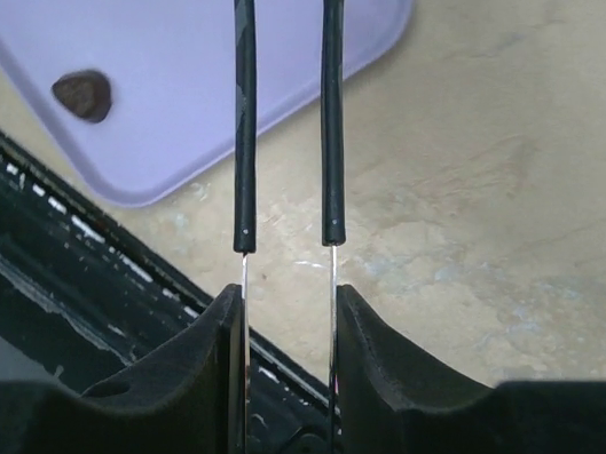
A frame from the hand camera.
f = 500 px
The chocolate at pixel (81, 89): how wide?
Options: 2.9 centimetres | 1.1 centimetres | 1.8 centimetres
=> 2.9 centimetres
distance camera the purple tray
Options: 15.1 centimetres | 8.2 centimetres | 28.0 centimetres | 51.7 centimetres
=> 28.0 centimetres
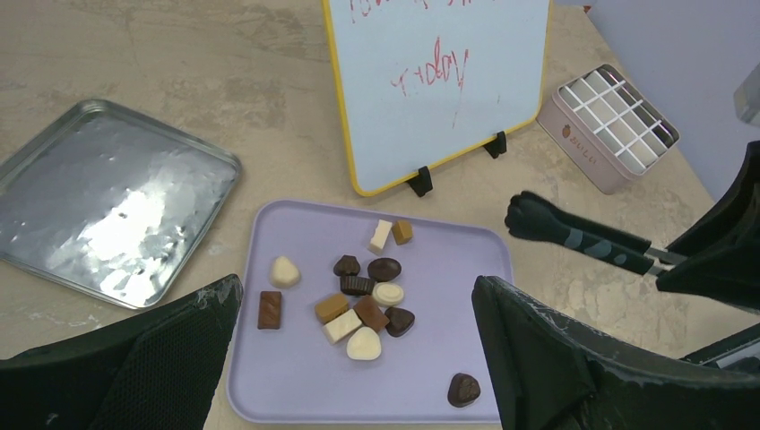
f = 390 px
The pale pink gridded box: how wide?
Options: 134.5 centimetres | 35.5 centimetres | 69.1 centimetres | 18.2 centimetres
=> 18.2 centimetres
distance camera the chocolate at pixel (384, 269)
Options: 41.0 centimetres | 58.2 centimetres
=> 41.0 centimetres
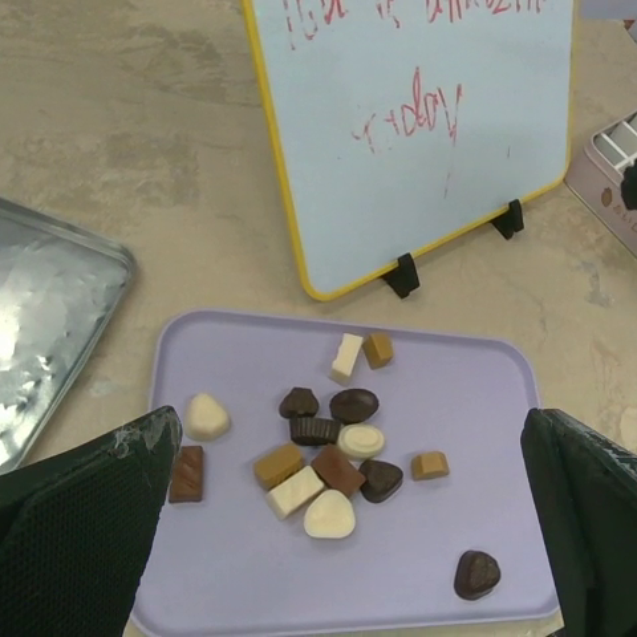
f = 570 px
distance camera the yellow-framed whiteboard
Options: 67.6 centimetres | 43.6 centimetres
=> 43.6 centimetres
